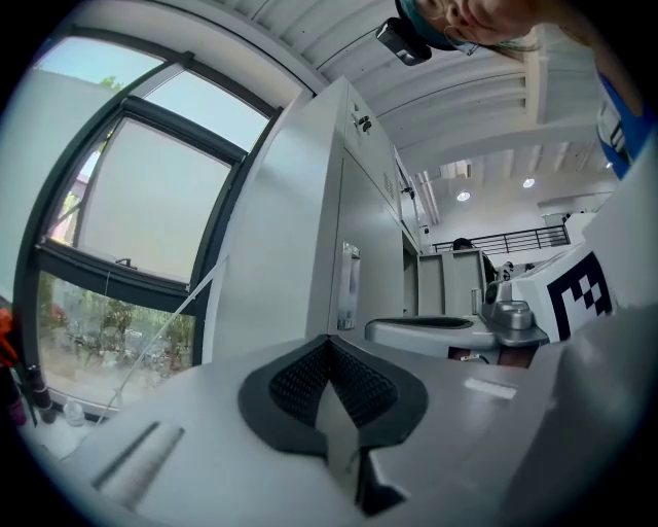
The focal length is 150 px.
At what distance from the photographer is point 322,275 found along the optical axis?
16.6cm

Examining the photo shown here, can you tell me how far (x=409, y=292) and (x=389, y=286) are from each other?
38.5 centimetres

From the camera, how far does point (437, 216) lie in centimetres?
561.9

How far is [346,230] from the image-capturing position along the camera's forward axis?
0.691 feet

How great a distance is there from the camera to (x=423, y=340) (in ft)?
0.326

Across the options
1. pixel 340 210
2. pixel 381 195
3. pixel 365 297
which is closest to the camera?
pixel 340 210

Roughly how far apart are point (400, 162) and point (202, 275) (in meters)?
1.056

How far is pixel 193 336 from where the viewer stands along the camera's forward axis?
499 mm

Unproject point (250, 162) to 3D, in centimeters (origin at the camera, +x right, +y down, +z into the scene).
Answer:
(-46.9, -59.0, 78.0)

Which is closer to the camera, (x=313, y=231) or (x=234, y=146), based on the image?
(x=313, y=231)

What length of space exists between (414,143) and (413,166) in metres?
0.299

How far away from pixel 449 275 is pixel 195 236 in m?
1.201

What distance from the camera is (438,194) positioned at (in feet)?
15.778

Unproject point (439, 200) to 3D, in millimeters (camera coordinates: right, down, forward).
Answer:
(4351, -2384, 5130)

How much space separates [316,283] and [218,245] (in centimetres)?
71.0

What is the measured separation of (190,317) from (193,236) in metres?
0.415

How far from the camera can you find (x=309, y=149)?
255 millimetres

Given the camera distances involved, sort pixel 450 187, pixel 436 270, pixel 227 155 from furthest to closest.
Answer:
1. pixel 450 187
2. pixel 227 155
3. pixel 436 270

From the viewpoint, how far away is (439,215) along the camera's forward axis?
5398 millimetres

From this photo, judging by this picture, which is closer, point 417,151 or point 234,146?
point 234,146

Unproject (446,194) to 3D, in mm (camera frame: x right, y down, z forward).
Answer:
(4331, -2456, 4649)

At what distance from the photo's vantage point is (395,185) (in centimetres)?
46.2

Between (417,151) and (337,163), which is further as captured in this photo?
(417,151)
